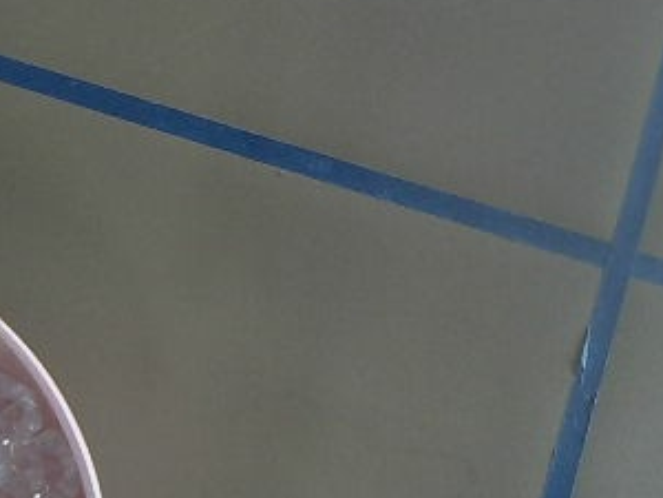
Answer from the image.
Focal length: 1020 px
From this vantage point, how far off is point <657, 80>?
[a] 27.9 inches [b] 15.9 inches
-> [b]
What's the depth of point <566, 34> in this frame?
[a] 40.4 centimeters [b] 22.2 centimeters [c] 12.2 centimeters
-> [a]
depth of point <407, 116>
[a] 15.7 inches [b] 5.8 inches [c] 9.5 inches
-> [a]
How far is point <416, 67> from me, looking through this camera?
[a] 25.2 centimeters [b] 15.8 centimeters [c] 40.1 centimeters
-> [c]
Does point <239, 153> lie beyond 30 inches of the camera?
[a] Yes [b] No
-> [b]
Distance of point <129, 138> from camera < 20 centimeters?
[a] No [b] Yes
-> [a]
